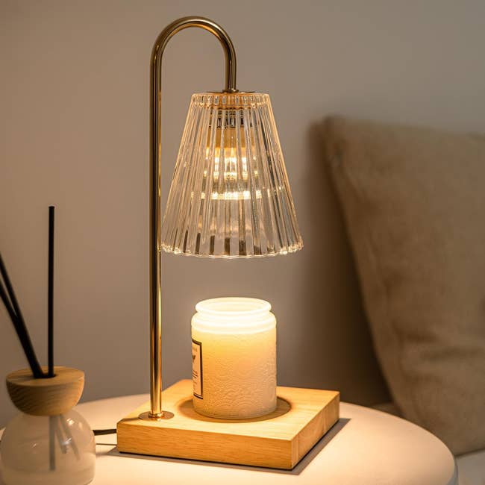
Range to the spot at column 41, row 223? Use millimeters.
1210 millimeters.

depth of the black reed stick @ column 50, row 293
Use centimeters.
92.9 centimeters.

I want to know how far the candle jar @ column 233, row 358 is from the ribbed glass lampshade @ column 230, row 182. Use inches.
5.7 inches.

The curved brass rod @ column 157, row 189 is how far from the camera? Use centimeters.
102.1 centimeters.

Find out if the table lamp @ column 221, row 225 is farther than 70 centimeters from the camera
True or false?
True.

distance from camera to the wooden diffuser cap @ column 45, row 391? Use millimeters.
916 millimeters.

